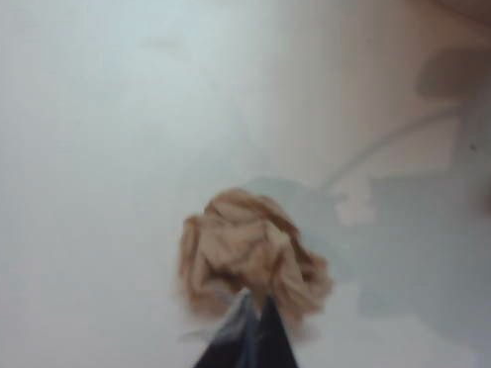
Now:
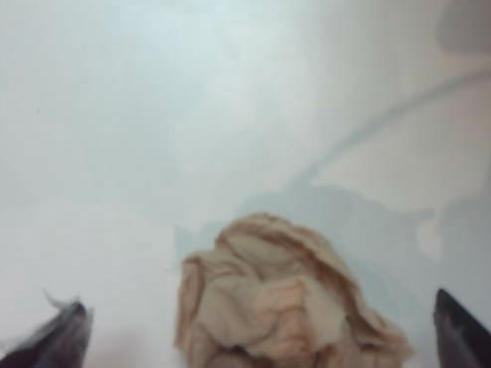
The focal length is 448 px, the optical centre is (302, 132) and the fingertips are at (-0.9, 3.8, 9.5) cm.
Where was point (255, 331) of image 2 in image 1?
[235, 254]
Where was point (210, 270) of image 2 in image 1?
[203, 225]
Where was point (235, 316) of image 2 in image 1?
[222, 246]
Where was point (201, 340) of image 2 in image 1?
[200, 264]
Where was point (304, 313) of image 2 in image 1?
[266, 241]
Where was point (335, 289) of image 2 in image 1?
[284, 231]
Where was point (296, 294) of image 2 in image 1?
[261, 231]
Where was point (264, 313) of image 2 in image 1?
[241, 243]
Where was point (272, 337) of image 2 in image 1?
[245, 260]
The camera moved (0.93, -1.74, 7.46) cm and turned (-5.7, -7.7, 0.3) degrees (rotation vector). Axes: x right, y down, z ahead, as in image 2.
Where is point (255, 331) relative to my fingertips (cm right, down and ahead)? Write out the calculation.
In image 1: (235, 254)
Lens distortion: small
Without the rotation = (235, 254) rotated by (5.7, 7.7, -0.3) degrees = (297, 206)
Shift in y = 206 − 331 = -125 px
Pixels from centre = 206 − 132 = 74 px
Depth = (focal length × move down − pixels from centre × move ahead) ÷ shift = (448 × (-1.74) − 74 × 7.46) ÷ (-125) = (-779.52 − 552.04) ÷ (-125) = -1331.56 ÷ (-125) = 10.7 cm
Right of the camera = (x − centre x) × depth ÷ focal length = (255 − 302) × 10.7 ÷ 448 = -1.1 cm
Down from the camera = (y − centre y) × depth ÷ focal length = (331 − 132) × 10.7 ÷ 448 = 4.8 cm
From the fingertips = (right, down, depth) − fingertips = (-1.1, 4.8, 10.7) − (-0.9, 3.8, 9.5) = (-0.2, 1.0, 1.2) cm
Between the fingers? maybe
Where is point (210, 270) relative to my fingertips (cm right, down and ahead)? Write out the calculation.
In image 1: (203, 225)
Lens distortion: small
Without the rotation = (203, 225) rotated by (5.7, 7.7, -0.3) degrees = (266, 178)
Shift in y = 178 − 270 = -92 px
Pixels from centre = 178 − 132 = 46 px
Depth = (focal length × move down − pixels from centre × move ahead) ÷ shift = (448 × (-1.74) − 46 × 7.46) ÷ (-92) = (-779.52 − 343.16) ÷ (-92) = -1122.68 ÷ (-92) = 12.2 cm
Right of the camera = (x − centre x) × depth ÷ focal length = (210 − 302) × 12.2 ÷ 448 = -2.5 cm
Down from the camera = (y − centre y) × depth ÷ focal length = (270 − 132) × 12.2 ÷ 448 = 3.8 cm
From the fingertips = (right, down, depth) − fingertips = (-2.5, 3.8, 12.2) − (-0.9, 3.8, 9.5) = (-1.6, 0.0, 2.7) cm
Between the fingers? no
